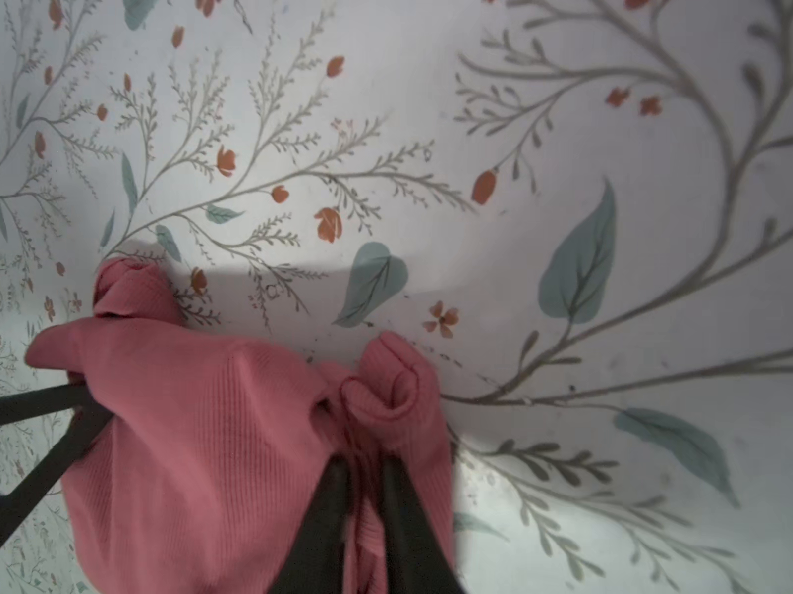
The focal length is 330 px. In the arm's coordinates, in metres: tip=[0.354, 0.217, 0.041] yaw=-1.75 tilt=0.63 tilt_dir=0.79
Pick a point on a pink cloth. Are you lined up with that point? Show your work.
Pink cloth: at (192, 485)
Where the gripper would land if lowered straight down: (362, 479)
Error right in the image ≈ -0.066 m
Error up in the image ≈ -0.020 m
Image right, in the arm's axes = (cos(yaw), sin(yaw)) = (cos(-1.75), sin(-1.75)) = (-0.178, -0.984)
Image up, in the arm's axes = (-sin(yaw), cos(yaw)) = (0.984, -0.178)
Move = error right * image right + error up * image up = -0.066 * (-0.178, -0.984) + (-0.020) * (0.984, -0.178) = (-0.008, 0.069) m
Goal = tip + move = (0.354, 0.217) + (-0.008, 0.069) = (0.346, 0.286) m
Distance to move = sqrt((-0.008)^2 + 0.069^2) = 0.069 m
Lined up (within 0.02 m)? 0.069 >= 0.02, so no
